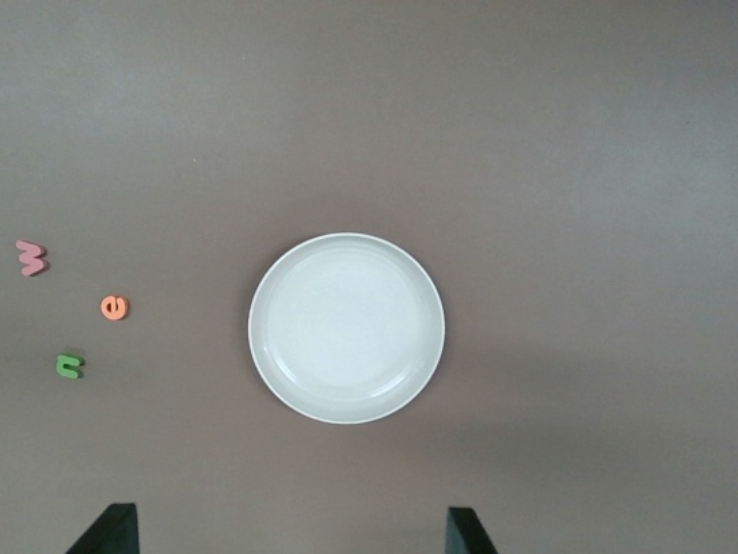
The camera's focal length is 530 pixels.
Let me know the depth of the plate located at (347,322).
Roughly 549 mm.
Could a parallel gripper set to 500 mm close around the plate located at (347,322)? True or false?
True.
